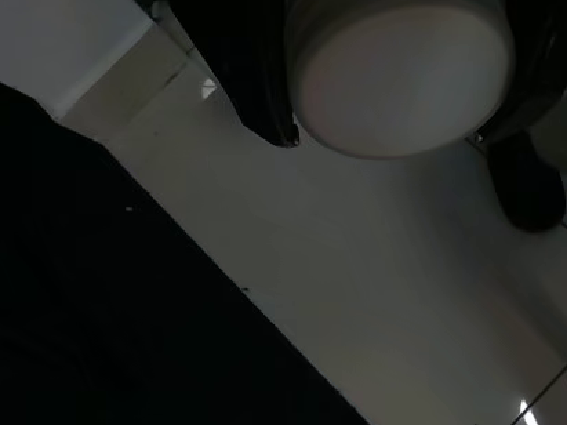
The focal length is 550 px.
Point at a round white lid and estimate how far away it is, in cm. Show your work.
Location: (396, 55)
Edge pixels: (288, 52), (511, 36)
Apparent span = √((511 − 288)² + (52 − 36)²) = 224 px
Real span ≈ 3.0 cm
Distance from the camera = focal length × real span ÷ apparent span = 550 × 3.0 ÷ 224 = 7.4 cm
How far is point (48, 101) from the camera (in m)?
0.527
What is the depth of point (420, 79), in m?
0.075
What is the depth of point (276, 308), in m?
0.608
